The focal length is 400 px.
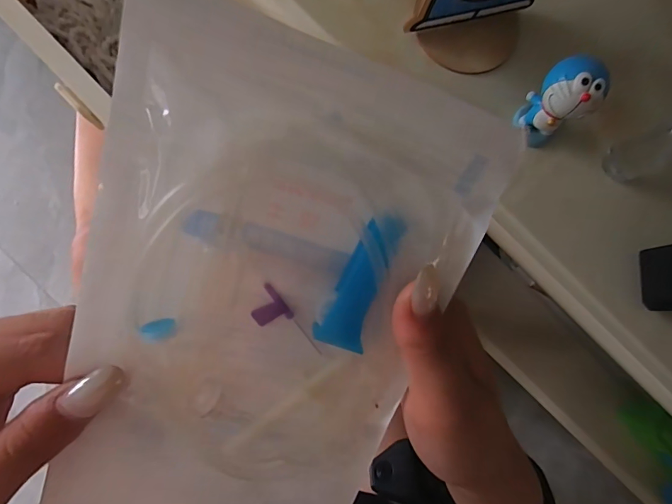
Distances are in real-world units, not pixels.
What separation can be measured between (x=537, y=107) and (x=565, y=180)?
0.220 feet

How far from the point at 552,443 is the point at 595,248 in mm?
582

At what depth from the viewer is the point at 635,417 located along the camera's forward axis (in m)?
0.56

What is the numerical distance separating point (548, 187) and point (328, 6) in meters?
0.23

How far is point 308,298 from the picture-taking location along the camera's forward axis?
0.477ft

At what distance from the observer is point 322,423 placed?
6.16 inches

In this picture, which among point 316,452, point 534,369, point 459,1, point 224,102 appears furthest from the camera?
point 534,369

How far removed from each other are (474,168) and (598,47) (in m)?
0.30

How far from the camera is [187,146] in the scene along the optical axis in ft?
0.38

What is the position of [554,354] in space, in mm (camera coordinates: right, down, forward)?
(362, 170, 639)

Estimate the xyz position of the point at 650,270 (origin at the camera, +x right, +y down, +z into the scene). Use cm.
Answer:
(23.7, 1.4, 28.6)

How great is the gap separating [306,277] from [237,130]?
0.177 ft

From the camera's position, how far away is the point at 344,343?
140mm

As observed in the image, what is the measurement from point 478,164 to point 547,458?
0.84m

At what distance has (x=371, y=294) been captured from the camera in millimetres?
135

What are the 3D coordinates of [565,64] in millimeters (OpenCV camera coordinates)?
(153, -125, 257)

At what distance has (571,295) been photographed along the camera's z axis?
32.2 cm

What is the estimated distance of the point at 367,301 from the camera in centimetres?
13.6

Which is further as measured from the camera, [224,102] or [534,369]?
[534,369]

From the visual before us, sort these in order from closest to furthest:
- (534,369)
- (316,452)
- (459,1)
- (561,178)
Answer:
1. (316,452)
2. (459,1)
3. (561,178)
4. (534,369)

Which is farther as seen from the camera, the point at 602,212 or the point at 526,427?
the point at 526,427

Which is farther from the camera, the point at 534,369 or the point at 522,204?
the point at 534,369

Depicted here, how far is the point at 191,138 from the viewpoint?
0.11 m
